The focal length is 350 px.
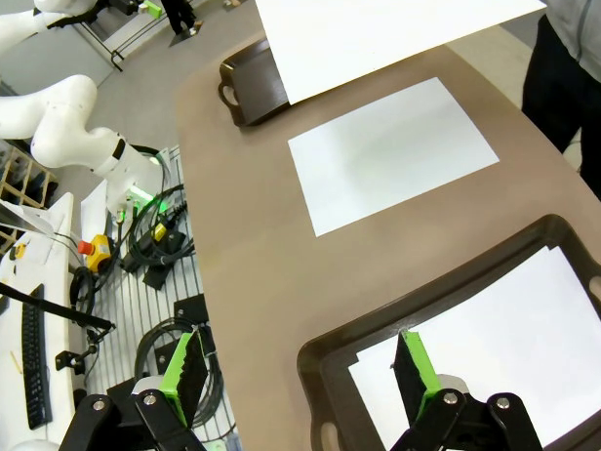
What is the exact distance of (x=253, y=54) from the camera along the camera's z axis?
0.80 meters

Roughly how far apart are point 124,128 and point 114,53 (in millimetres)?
1721

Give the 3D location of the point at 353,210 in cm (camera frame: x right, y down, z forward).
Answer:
(7.8, -2.2, 51.3)

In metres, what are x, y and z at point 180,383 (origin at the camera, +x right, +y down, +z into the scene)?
(-0.039, 0.051, 0.103)

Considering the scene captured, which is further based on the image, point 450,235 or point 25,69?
point 25,69

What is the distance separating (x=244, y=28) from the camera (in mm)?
2698

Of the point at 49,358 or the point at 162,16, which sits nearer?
the point at 49,358

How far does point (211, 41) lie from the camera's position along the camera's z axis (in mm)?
2843

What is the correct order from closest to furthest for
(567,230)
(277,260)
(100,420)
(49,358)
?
(100,420), (567,230), (277,260), (49,358)

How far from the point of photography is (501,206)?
42.4 cm

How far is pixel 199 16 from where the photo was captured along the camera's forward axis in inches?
130.82

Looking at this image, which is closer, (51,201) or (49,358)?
(49,358)

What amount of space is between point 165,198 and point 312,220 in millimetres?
509

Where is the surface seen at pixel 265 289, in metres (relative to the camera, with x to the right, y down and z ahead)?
(-0.051, 0.094, 0.512)

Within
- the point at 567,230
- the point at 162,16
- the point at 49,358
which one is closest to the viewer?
the point at 567,230

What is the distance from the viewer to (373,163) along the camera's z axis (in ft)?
1.76

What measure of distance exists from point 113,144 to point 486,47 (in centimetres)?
180.3

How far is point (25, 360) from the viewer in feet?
2.46

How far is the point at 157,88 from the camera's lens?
2821mm

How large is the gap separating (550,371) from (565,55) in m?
0.52

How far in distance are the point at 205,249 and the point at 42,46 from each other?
4326mm

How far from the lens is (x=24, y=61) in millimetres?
2965

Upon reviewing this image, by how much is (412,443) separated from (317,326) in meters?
0.40
